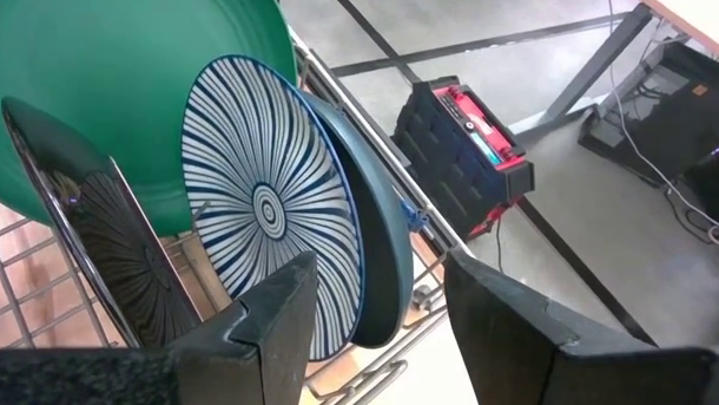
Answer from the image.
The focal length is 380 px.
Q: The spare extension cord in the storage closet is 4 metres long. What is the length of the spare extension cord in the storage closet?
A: The spare extension cord is 4 metres long.
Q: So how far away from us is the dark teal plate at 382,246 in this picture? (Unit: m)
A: 0.20
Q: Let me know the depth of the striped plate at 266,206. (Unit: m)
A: 0.28
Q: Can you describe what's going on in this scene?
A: A gripper is reaching toward dishes standing in a wire rack, including a patterned blue and white one. Beyond the rack is a grey floor with dark lines, where a black and red device sits near a table leg.
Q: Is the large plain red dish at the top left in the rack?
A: That dish is green, not red.
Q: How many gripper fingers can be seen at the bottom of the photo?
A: Two gripper fingers can be seen.
